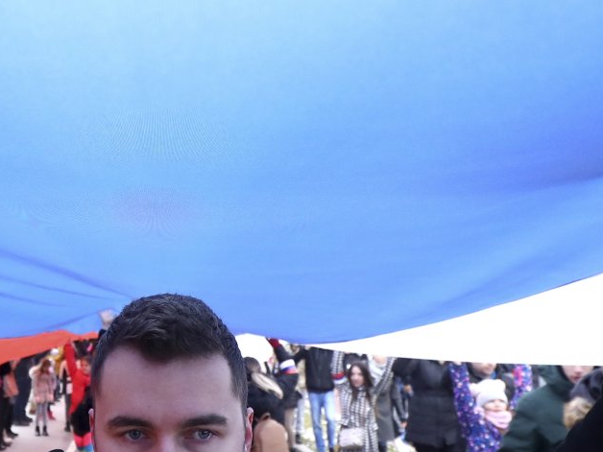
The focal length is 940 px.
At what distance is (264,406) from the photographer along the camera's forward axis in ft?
17.3

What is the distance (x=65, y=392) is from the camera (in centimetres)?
2895

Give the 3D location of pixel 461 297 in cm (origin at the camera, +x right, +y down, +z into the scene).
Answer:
(60, 27, 379)

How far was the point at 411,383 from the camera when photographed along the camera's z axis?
28.0 ft

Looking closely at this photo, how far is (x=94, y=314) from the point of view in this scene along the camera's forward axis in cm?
538

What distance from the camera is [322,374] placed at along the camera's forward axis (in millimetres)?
14593

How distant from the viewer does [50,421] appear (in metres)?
26.6

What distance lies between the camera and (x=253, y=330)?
5.46 m

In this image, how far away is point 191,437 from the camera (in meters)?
1.59

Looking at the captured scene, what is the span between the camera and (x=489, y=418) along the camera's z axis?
7022 mm
